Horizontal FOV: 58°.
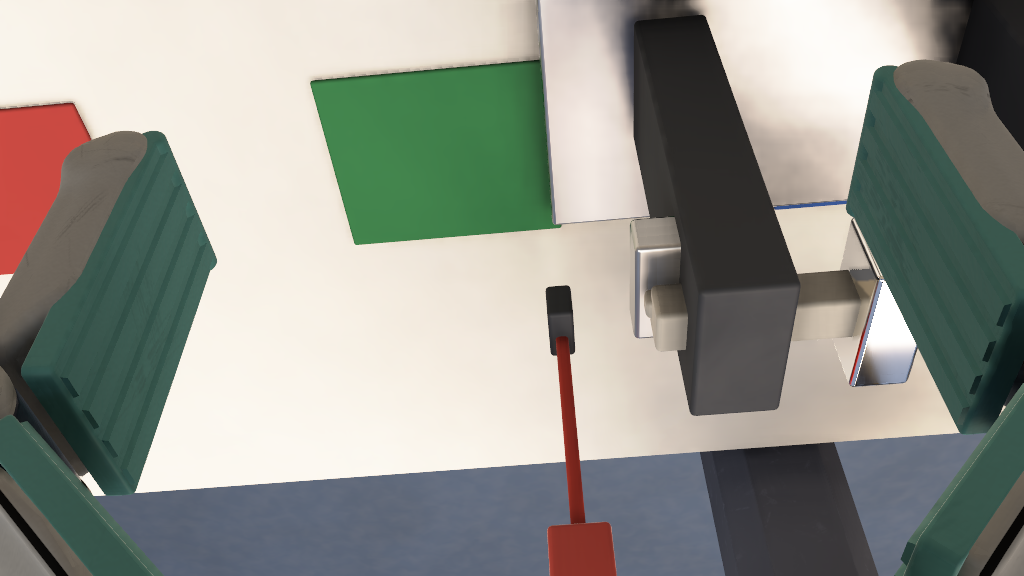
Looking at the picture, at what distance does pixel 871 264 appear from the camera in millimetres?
285

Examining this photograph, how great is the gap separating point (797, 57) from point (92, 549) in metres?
0.379

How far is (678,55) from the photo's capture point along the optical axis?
1.196 feet

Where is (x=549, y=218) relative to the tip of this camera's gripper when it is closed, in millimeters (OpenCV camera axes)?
(18, -18, 347)

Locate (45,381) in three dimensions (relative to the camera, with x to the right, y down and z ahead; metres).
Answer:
(-0.049, 0.010, 0.098)

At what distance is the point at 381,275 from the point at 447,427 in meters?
0.141

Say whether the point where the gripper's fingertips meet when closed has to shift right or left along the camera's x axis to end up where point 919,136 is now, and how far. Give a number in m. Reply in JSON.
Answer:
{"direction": "right", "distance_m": 0.048}

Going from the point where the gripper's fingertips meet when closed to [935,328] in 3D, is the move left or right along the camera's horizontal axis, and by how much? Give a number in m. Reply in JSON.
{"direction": "right", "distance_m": 0.050}

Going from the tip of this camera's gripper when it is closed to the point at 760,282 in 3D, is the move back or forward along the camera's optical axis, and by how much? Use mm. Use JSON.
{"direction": "forward", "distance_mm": 138}

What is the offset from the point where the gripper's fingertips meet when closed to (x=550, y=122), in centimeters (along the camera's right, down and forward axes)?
(1.6, -5.7, 28.7)

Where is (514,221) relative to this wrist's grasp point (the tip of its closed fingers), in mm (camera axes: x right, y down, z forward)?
(0, -17, 347)

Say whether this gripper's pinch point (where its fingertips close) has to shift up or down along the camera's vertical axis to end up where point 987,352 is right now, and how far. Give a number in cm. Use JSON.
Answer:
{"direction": "down", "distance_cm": 2.5}

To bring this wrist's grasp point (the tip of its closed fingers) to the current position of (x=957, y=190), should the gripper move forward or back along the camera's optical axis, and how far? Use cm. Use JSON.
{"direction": "back", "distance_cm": 3.0}

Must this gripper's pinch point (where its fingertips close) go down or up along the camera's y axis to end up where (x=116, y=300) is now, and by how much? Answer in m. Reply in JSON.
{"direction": "down", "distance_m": 0.019}

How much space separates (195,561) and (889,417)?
1986 millimetres

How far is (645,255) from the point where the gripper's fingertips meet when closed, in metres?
0.174

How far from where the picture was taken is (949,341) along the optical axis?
4.27 inches

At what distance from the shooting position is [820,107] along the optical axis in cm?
42.0

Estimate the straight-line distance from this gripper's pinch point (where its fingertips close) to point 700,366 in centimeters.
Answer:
17.5

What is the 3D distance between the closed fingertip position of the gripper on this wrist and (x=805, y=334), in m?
0.199
